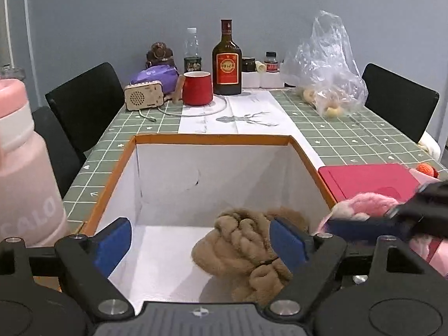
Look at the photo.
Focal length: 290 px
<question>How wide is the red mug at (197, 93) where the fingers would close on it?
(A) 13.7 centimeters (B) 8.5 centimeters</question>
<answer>(B)</answer>
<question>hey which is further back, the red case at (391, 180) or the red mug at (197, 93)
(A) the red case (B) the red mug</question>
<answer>(B)</answer>
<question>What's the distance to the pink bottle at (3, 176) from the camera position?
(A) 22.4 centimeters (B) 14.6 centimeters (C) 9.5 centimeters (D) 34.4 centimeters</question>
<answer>(B)</answer>
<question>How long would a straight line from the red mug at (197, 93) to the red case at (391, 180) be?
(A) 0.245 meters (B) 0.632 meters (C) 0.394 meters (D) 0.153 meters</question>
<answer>(B)</answer>
